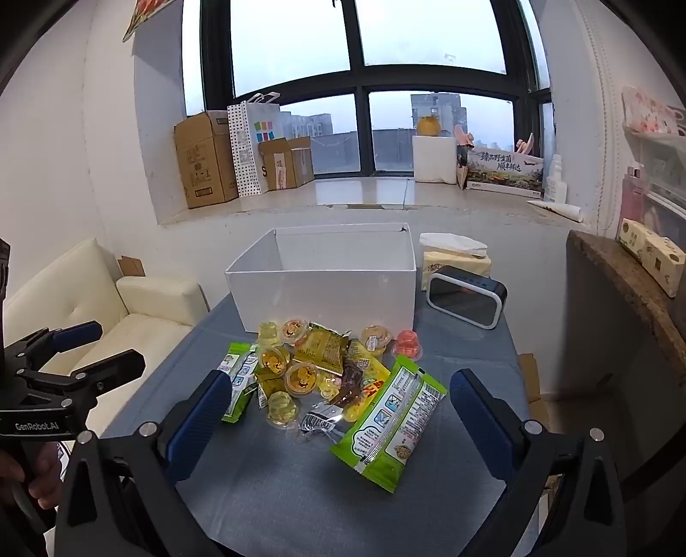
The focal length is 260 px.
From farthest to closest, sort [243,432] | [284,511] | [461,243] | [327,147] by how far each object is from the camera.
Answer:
[327,147]
[461,243]
[243,432]
[284,511]

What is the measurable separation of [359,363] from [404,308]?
3.90 inches

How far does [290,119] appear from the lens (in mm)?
1030

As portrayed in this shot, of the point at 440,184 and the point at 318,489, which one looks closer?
the point at 318,489

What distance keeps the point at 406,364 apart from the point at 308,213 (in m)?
0.496

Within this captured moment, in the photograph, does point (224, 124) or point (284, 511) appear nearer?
point (284, 511)

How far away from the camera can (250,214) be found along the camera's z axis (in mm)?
711

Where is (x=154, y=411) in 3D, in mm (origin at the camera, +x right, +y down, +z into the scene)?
(-272, 171, 292)

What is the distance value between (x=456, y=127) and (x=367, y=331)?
94.5 centimetres

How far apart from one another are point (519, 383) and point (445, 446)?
0.481 feet

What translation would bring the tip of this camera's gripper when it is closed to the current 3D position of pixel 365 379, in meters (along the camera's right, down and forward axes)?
(0.031, 0.062, 0.171)

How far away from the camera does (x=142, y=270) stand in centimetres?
101.5

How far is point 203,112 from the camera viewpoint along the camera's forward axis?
0.712m

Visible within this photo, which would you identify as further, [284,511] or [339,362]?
[339,362]

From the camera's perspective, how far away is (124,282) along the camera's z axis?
3.294 feet

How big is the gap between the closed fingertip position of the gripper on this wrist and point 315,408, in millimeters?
181

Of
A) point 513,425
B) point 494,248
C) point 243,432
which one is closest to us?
point 513,425

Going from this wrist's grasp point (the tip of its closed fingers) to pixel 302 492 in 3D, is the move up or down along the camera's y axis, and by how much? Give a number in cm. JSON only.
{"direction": "down", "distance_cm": 16.2}

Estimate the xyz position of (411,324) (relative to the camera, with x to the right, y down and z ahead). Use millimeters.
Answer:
(106, 41, 373)

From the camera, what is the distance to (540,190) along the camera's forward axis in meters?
0.677

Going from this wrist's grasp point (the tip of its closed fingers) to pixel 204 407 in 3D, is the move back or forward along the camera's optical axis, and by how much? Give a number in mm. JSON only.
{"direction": "back", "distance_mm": 49}

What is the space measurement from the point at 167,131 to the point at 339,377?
1.133 metres

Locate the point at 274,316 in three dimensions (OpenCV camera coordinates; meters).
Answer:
(-0.101, 0.032, 0.409)

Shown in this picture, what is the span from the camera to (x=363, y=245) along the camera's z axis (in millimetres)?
530

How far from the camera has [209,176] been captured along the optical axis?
0.869 m

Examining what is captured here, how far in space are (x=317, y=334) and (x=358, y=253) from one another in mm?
252

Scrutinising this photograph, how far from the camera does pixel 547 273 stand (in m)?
0.552
